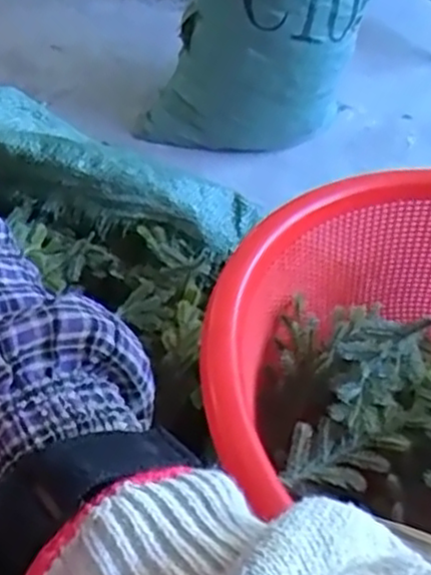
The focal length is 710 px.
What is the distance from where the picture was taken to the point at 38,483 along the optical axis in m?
0.211

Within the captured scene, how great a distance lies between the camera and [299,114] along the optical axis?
147.8cm

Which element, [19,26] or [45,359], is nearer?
[45,359]

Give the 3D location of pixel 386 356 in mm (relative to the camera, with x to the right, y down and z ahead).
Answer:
(129, 51, 552)

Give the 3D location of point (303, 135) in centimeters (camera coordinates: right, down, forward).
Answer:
(18.9, -32.8, 151.6)

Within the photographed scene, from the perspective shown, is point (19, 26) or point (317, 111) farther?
point (19, 26)

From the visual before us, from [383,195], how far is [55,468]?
45.7cm

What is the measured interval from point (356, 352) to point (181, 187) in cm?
25.7

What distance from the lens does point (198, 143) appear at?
157.7 centimetres

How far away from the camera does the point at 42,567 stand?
0.192 metres

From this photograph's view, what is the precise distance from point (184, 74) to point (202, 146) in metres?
0.167

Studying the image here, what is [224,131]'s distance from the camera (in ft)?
5.075

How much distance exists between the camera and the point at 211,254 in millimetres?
712

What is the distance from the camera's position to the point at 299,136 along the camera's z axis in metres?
1.518

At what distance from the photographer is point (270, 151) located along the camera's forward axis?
1550mm

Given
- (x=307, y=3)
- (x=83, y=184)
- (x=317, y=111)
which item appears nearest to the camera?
(x=83, y=184)

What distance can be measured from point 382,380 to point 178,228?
0.262 m

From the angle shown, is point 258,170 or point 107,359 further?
point 258,170

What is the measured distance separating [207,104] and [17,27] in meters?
0.821

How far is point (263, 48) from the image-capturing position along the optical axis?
133.9 centimetres

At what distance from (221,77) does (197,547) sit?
1328 mm

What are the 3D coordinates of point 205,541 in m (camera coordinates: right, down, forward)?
(-0.003, 0.066, 0.192)

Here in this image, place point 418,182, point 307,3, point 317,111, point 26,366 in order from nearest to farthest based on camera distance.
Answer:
point 26,366, point 418,182, point 307,3, point 317,111
